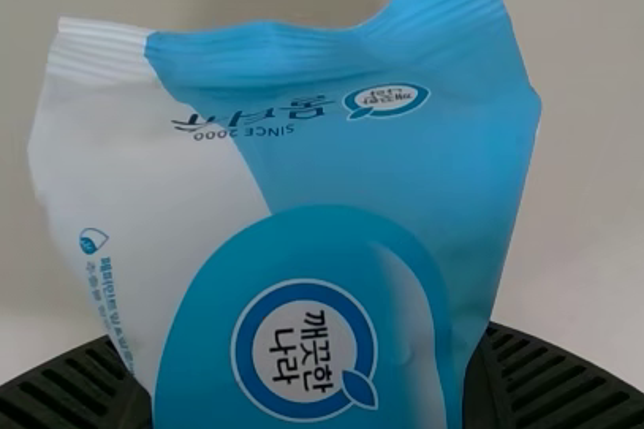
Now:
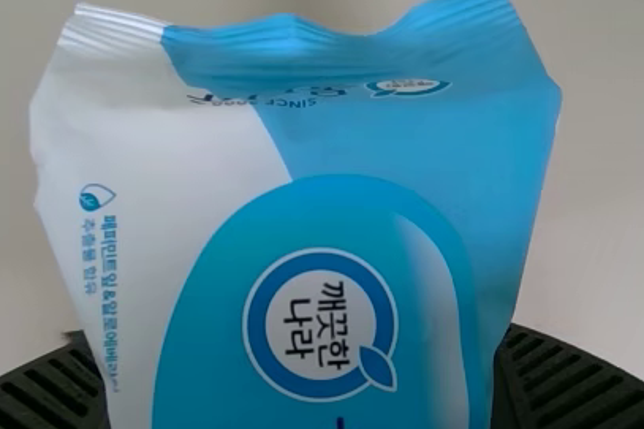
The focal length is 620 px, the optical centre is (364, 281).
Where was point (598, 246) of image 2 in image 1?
out of view
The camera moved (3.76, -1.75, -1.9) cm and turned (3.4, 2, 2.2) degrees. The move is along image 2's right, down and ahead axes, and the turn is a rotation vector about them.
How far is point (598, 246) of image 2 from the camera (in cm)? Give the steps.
In image 1: out of view, so can't triangulate
Depth ≈ 19.3 cm
